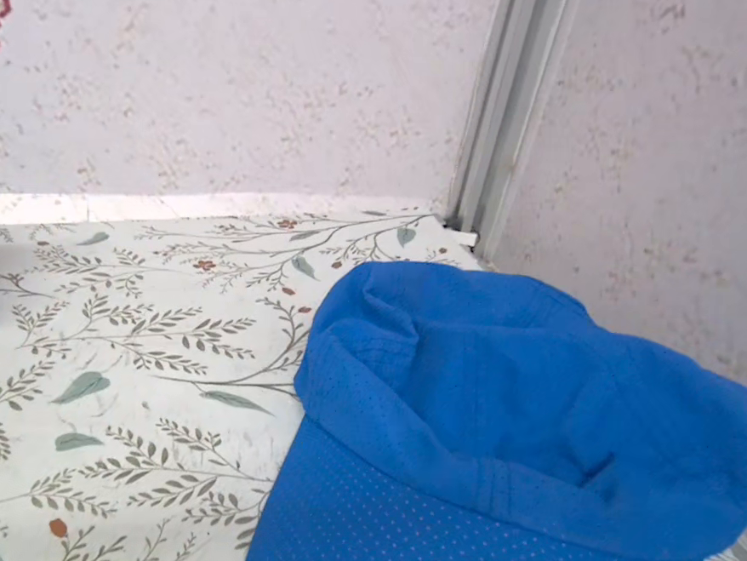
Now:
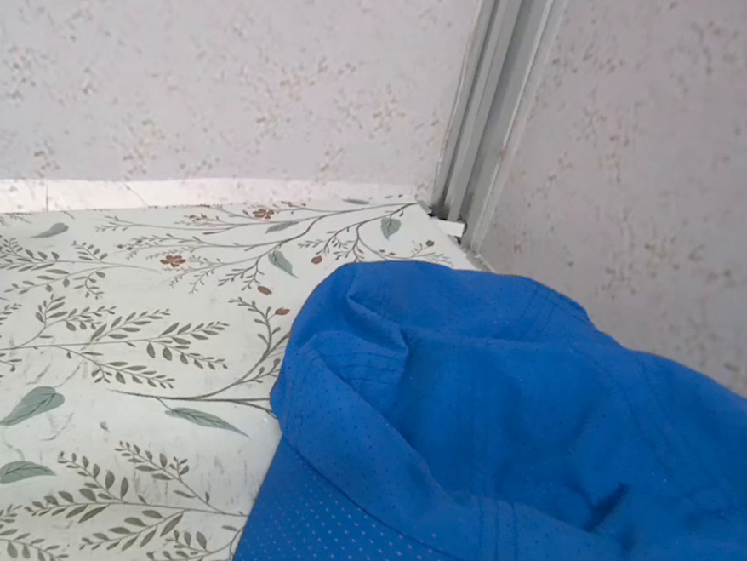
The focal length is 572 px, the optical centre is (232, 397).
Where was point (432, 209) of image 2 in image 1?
[446, 221]
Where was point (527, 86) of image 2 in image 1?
[535, 106]
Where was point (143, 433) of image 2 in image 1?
[180, 412]
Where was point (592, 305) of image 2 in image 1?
[595, 305]
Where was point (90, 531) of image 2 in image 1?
[136, 491]
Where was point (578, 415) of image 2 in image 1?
[570, 392]
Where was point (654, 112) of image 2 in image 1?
[650, 128]
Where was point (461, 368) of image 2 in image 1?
[466, 352]
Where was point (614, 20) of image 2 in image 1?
[613, 45]
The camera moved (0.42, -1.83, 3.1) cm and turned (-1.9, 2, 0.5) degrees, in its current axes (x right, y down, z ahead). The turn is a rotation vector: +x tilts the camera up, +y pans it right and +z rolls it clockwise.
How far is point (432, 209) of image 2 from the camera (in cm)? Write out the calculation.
In image 1: (446, 221)
Lens distortion: small, but non-square pixels can throw off triangulation
Depth by eye ≈ 51.4 cm
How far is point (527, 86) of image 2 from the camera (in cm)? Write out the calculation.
In image 1: (535, 106)
Lens distortion: small, but non-square pixels can throw off triangulation
Depth by eye ≈ 42.7 cm
